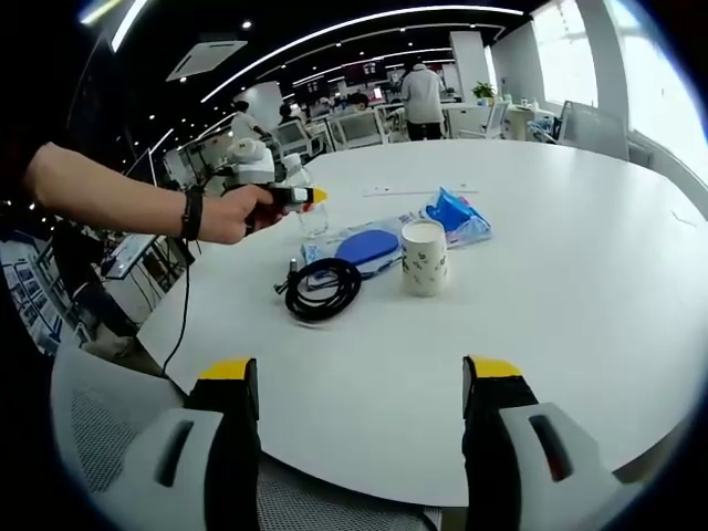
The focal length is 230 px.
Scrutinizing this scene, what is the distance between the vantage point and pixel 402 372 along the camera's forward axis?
0.724 feet

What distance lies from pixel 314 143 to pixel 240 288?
2.93 metres

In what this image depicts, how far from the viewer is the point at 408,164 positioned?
71.3 cm

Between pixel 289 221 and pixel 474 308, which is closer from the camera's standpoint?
pixel 474 308

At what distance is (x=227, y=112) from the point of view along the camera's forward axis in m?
4.14

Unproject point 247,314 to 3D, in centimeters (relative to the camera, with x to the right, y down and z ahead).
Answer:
(-18.0, 8.7, 34.4)

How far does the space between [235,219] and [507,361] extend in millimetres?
365

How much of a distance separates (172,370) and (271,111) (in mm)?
5863

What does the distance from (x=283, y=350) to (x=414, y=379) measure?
0.17m

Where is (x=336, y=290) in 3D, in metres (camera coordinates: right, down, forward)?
(-0.030, 0.040, 0.326)

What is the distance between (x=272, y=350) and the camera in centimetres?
28.0

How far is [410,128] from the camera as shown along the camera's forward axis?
7.568 feet

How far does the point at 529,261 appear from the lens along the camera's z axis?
0.28m

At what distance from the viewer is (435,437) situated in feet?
0.52

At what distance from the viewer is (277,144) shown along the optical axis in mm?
2705

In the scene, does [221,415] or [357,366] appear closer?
[221,415]

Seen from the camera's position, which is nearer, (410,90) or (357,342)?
(357,342)
